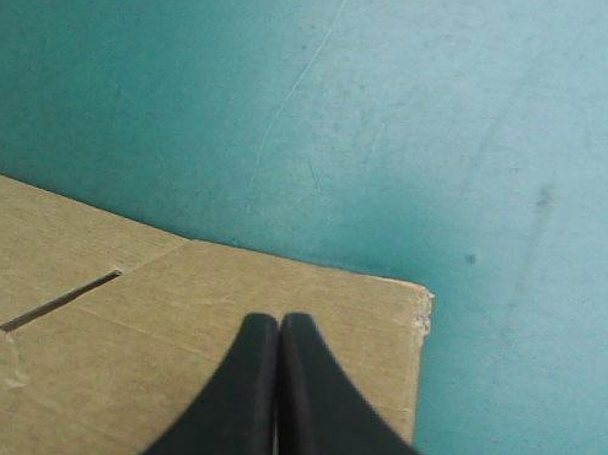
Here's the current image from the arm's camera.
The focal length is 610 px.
From the viewpoint of this photo, the surface at x=103, y=190 is 28.0 cm away.
Along the camera's viewing axis, the surface at x=135, y=218 is 27.8 cm out.
The surface at x=360, y=222 lies at roughly 26.5 cm from the camera.
